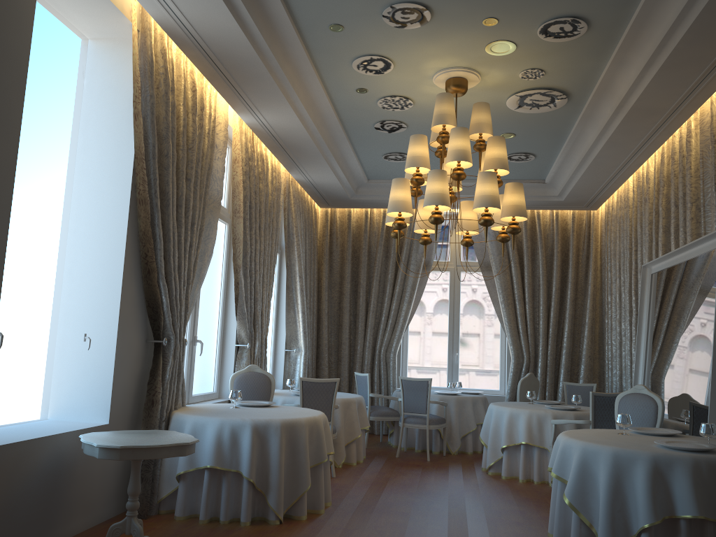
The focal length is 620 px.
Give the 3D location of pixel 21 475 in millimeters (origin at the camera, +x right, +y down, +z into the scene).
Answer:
(-2151, 1325, 3962)

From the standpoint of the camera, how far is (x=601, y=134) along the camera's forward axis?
7.40 metres

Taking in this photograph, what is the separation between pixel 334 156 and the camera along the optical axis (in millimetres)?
8773

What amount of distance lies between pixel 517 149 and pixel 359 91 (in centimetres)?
284

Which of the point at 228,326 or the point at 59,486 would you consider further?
the point at 228,326

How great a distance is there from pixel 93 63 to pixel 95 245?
163 centimetres

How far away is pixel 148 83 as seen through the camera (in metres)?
5.25

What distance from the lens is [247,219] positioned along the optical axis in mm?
7698

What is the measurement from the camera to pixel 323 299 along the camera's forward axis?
11296 millimetres

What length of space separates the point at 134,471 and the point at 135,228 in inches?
81.0

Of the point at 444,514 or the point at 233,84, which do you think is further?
the point at 233,84

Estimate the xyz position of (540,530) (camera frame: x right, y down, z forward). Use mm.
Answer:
(1541, 2207, 5226)

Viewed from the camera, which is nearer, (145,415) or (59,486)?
(59,486)

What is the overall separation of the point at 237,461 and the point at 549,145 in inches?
232

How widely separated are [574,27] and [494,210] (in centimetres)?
172

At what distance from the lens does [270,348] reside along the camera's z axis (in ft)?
33.2

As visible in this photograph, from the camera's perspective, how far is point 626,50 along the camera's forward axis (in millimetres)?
5692

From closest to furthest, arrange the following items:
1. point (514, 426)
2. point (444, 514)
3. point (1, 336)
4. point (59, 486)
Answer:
point (1, 336), point (59, 486), point (444, 514), point (514, 426)

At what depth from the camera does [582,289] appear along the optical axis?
1092 centimetres

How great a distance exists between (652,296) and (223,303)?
521 centimetres

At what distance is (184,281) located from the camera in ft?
19.2

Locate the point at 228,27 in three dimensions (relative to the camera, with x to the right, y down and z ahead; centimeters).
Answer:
(-108, -201, 518)

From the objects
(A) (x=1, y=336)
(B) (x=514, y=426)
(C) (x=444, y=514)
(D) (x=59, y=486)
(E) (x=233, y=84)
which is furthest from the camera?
(B) (x=514, y=426)
